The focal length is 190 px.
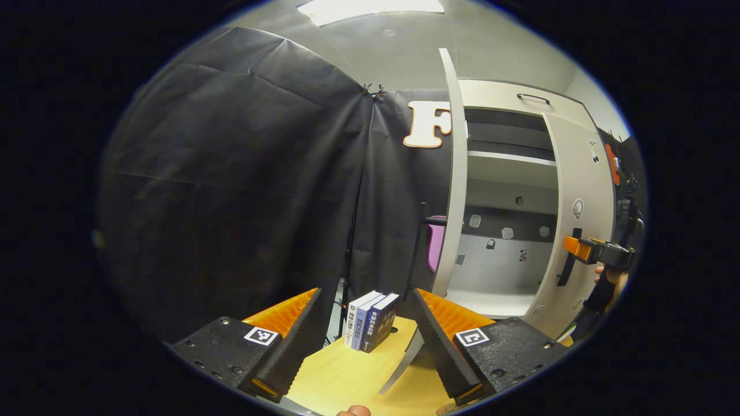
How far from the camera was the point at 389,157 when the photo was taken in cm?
73.8

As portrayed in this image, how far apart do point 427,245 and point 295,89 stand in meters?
0.763

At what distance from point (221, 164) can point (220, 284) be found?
335 millimetres

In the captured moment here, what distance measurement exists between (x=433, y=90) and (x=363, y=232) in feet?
2.698

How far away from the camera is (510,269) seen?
0.468 m

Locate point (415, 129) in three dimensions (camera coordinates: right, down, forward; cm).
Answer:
(19.9, -38.8, 68.6)

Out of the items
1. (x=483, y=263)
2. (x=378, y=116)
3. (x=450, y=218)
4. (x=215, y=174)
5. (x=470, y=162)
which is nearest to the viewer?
(x=450, y=218)

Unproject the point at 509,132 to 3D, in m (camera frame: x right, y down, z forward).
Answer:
(0.449, -0.286, 0.410)

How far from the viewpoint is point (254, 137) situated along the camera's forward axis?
13.99 inches

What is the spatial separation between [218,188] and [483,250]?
79.4 centimetres

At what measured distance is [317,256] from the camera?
2.060 ft

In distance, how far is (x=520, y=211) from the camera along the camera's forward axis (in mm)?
480

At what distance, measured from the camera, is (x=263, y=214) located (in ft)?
1.415

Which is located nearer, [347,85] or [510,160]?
[510,160]

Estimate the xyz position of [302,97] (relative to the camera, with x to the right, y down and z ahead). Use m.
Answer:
(-0.201, -0.392, 0.440)

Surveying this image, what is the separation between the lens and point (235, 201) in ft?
1.162

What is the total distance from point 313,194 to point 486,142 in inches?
25.77

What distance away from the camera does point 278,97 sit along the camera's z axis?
369 millimetres

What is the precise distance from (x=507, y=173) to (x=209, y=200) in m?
0.779

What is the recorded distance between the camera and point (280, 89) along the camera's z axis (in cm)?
36.3

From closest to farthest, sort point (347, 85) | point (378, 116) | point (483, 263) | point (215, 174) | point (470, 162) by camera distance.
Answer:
point (215, 174) → point (470, 162) → point (483, 263) → point (347, 85) → point (378, 116)

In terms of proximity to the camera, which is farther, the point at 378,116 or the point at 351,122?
the point at 378,116

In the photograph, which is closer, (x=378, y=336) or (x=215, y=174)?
(x=215, y=174)
